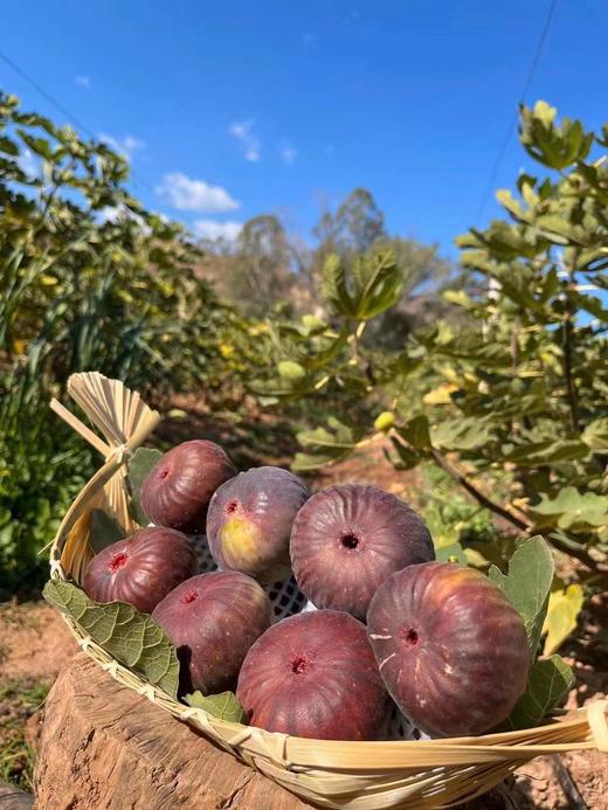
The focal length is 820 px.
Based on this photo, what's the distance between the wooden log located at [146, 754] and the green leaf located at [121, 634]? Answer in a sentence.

distance from the wooden log located at [146, 754] to the green leaf located at [121, 634] is roughly 4.4 centimetres

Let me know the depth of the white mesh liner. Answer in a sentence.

Seen from the camera, the white mesh liner lies at a depth of 35.5 centimetres.

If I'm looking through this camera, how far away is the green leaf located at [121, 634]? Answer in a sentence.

The depth of the green leaf located at [121, 634] is 28.7 centimetres.

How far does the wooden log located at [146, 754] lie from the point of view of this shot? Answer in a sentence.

The wooden log located at [146, 754] has a depth from the camera of 28.9 centimetres.

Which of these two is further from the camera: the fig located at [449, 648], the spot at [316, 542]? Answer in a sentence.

For the fig located at [449, 648] versus the spot at [316, 542], the deeper object is the spot at [316, 542].

